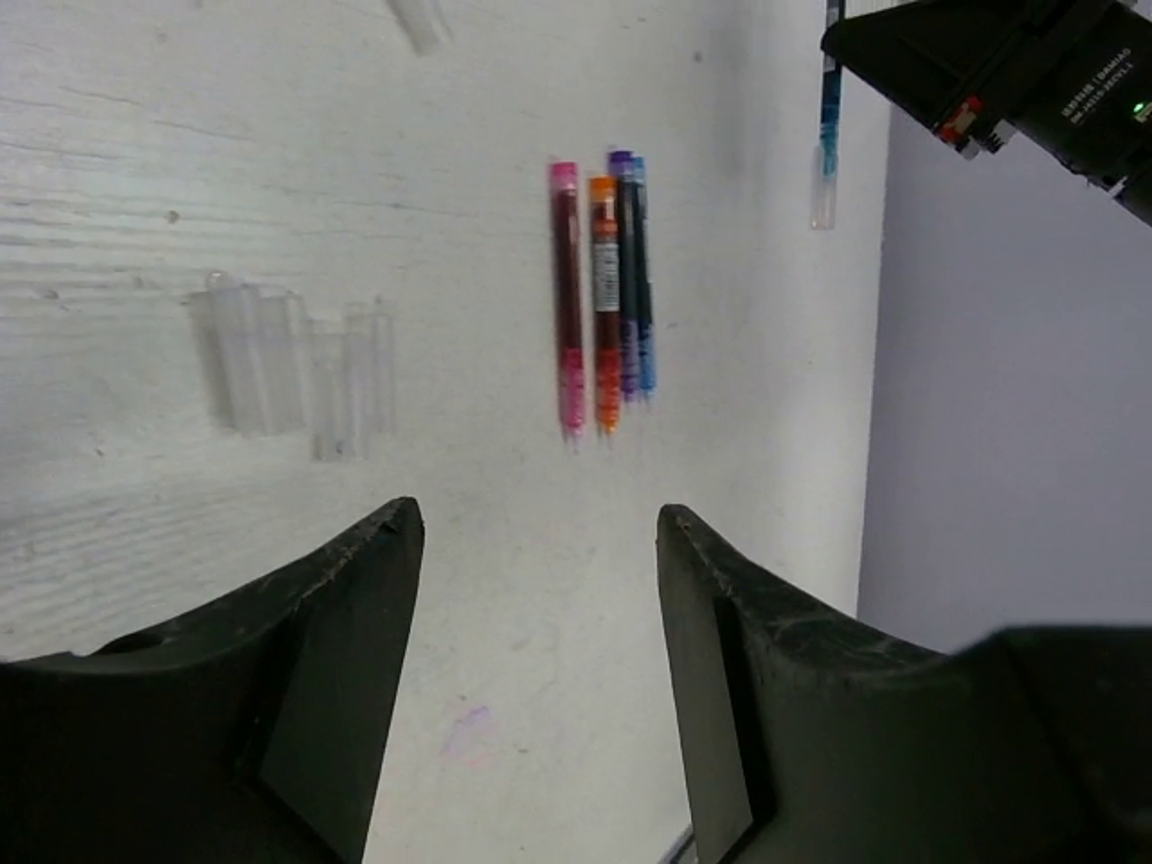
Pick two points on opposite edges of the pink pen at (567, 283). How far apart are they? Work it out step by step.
Real size ~ 11.6 cm
Endpoints: (563, 162), (573, 437)
Size in pixels = sqrt((573 - 563)**2 + (437 - 162)**2) = 275 px
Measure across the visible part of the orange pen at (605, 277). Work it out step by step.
Real size ~ 11.5 cm
Endpoints: (603, 177), (610, 432)
Size in pixels = sqrt((610 - 603)**2 + (432 - 177)**2) = 255 px
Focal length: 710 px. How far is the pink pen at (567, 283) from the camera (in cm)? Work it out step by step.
Distance = focal length * real size / size in pixels = 710 * 11.6 / 275 = 29.9 cm
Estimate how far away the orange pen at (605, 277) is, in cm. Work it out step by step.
Distance = focal length * real size / size in pixels = 710 * 11.5 / 255 = 32.0 cm
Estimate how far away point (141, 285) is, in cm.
17.3
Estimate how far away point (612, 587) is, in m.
0.37
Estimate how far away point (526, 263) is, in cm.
28.5
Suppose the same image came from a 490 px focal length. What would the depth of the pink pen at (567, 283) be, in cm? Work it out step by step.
Distance = focal length * real size / size in pixels = 490 * 11.6 / 275 = 20.7 cm
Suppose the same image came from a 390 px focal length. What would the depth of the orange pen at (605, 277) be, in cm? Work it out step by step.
Distance = focal length * real size / size in pixels = 390 * 11.5 / 255 = 17.6 cm
